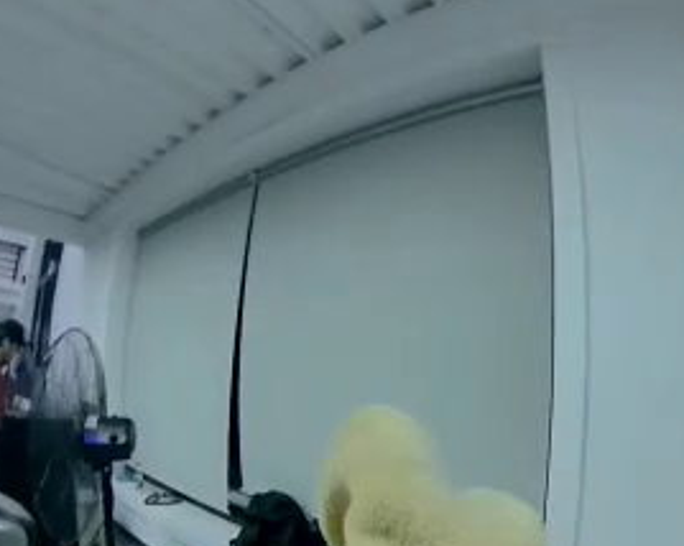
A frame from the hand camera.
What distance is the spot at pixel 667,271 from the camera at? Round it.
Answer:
3 feet
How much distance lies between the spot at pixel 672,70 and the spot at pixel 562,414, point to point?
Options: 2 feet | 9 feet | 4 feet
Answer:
4 feet
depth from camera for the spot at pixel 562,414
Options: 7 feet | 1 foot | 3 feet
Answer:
3 feet
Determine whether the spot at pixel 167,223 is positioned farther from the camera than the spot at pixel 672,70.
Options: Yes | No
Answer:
Yes
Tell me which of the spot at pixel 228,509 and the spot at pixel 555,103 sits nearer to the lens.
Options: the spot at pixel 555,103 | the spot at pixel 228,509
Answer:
the spot at pixel 555,103
